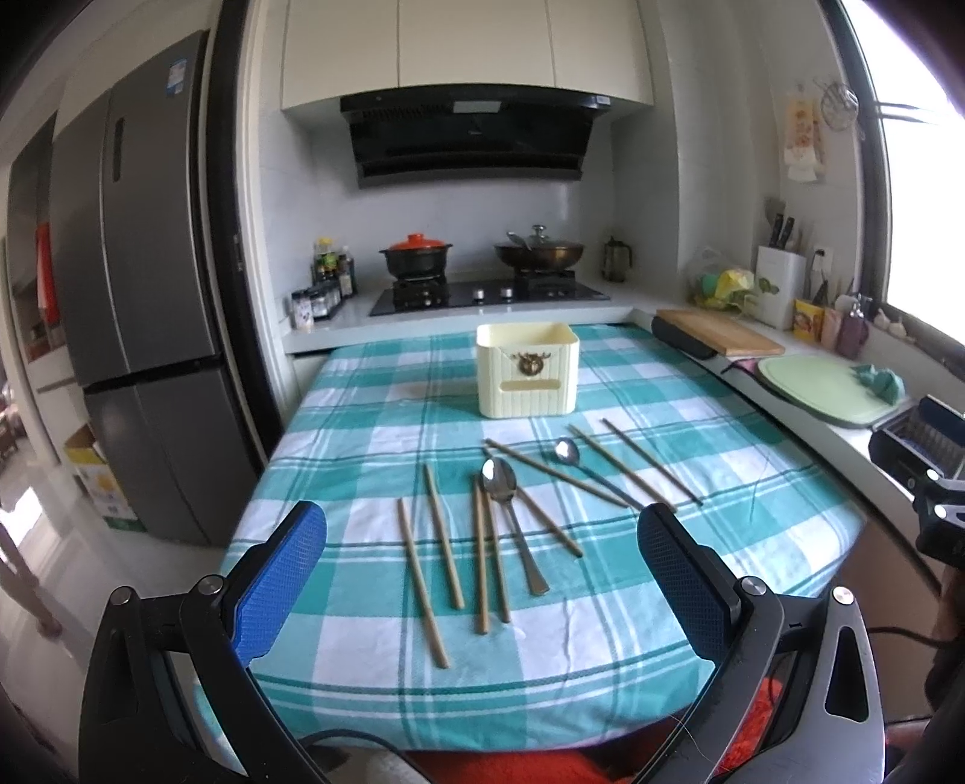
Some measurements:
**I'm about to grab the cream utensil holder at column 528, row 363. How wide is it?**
15.6 cm

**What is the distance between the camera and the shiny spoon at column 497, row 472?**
45.6 cm

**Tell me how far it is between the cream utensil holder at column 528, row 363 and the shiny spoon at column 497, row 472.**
18.6 cm

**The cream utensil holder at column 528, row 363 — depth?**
56.0 cm

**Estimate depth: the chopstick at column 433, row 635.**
27.3 cm

